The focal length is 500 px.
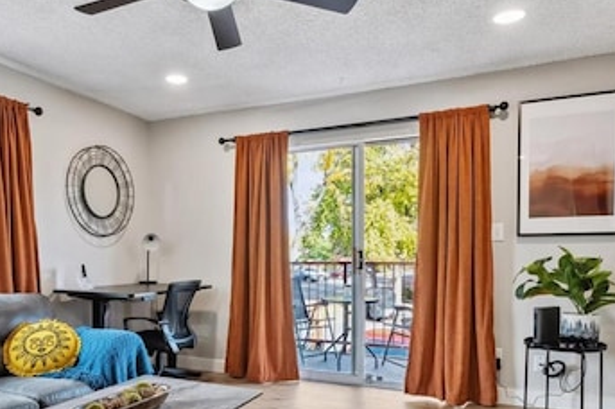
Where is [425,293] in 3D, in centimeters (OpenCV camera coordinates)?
(90, 72, 402)

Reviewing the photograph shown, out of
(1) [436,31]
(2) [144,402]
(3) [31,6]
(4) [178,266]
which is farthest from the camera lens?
(4) [178,266]

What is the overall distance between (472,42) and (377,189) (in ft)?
4.66

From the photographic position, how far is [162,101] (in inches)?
177

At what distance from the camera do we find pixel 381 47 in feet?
11.7

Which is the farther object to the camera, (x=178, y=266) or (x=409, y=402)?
(x=178, y=266)

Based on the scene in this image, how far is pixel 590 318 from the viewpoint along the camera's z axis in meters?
3.47

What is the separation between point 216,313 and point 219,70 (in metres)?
2.26

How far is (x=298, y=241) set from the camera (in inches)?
183

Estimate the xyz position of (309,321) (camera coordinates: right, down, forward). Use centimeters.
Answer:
(-1, 116, 479)

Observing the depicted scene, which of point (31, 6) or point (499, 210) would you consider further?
point (499, 210)

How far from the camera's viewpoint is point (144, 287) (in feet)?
14.0

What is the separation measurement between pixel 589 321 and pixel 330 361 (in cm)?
223

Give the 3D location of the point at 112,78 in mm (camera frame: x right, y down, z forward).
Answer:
(-1553, -981, 3860)

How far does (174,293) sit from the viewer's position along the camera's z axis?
390 cm

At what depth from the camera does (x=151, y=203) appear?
504 centimetres

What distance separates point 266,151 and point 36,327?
2484 mm

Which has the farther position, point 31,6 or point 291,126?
point 291,126

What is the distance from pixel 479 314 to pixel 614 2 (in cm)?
208

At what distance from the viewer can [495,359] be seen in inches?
152

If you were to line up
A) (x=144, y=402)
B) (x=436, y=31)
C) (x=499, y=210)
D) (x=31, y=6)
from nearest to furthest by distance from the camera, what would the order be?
(x=144, y=402)
(x=31, y=6)
(x=436, y=31)
(x=499, y=210)

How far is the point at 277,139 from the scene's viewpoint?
180 inches

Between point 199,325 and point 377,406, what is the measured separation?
1.93 metres
